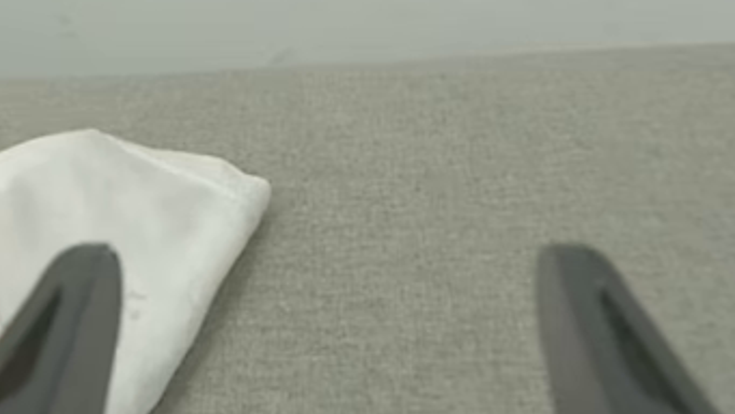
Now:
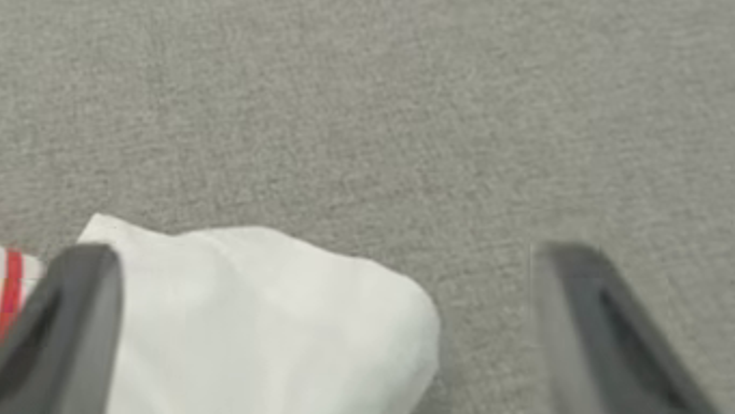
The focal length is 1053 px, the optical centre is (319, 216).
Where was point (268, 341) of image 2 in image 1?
out of view
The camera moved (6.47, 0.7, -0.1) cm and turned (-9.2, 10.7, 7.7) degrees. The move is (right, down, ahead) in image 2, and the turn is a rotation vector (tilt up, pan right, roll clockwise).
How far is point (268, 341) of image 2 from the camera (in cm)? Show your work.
In image 1: out of view, so can't triangulate
Depth ≈ 20.7 cm
